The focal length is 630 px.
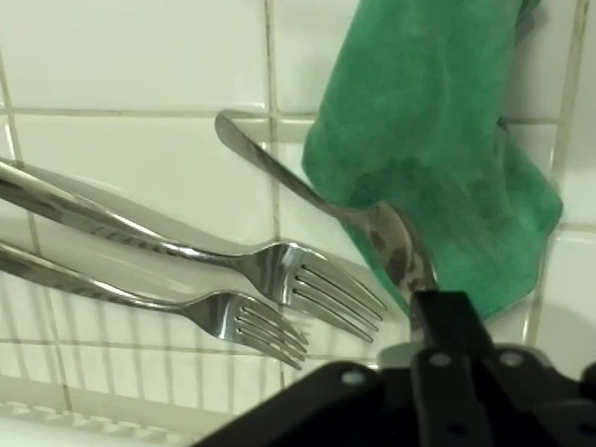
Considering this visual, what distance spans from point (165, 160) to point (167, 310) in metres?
0.068

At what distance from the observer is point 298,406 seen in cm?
10.9

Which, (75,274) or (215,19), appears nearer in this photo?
(215,19)

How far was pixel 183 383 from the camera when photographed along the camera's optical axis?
306mm

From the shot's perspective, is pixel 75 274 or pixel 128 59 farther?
pixel 75 274

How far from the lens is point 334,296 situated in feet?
0.888

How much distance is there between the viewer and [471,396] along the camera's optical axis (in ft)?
0.345

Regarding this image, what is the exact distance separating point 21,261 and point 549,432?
0.254 m

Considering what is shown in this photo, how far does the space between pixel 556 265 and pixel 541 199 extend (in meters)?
0.037

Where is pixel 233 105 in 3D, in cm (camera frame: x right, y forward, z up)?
(-2.5, 25.4, 4.7)

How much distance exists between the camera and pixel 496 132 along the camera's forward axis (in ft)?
0.682

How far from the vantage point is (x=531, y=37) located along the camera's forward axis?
227 millimetres

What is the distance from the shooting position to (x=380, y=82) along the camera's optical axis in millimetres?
213

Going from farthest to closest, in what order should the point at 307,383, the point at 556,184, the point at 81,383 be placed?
the point at 81,383, the point at 556,184, the point at 307,383

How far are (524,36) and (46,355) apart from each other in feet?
0.855

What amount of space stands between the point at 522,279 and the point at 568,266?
2.8cm

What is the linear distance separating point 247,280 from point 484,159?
12.1 centimetres

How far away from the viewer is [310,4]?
0.777 feet

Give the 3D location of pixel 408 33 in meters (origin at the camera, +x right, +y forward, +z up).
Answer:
(0.035, 0.202, 0.060)

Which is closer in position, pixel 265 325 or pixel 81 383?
pixel 265 325

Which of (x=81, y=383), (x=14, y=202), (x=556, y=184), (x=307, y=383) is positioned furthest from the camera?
(x=81, y=383)

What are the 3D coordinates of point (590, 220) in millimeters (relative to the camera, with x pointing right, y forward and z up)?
(117, 245, 1)

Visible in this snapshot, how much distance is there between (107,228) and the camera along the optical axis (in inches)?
10.88
